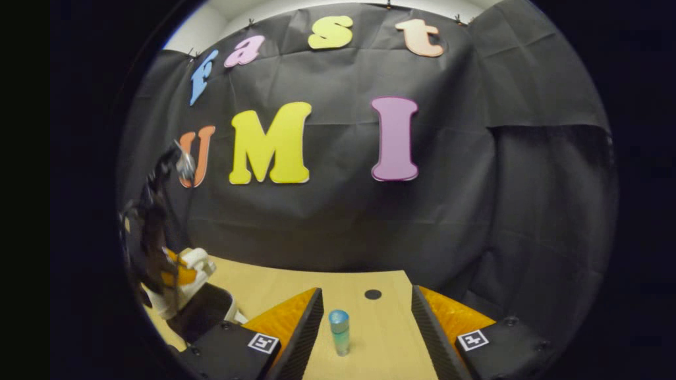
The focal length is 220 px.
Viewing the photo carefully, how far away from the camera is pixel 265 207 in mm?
748

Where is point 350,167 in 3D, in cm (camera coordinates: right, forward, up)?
(4.0, 69.2, 8.5)

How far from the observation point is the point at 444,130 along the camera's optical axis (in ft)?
2.318

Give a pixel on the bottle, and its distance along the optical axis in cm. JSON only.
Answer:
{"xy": [339, 332], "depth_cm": 29.5}

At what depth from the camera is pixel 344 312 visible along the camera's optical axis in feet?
1.044

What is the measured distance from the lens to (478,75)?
0.710 meters

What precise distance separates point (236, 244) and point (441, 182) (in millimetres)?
885

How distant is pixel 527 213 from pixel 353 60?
1.007 meters

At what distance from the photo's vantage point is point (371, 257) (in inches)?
29.58

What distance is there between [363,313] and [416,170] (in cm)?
55.4

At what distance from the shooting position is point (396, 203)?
71.8 cm

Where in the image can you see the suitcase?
[198,286]

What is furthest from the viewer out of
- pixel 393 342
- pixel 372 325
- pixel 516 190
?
pixel 516 190

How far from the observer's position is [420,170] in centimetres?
70.5

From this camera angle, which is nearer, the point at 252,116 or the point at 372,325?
the point at 372,325

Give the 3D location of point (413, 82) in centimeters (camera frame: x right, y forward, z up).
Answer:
(27.4, 67.3, 48.1)

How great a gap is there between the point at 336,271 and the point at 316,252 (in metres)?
0.119

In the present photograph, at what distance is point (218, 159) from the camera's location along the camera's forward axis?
806 mm

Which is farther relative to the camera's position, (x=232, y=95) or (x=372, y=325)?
(x=232, y=95)
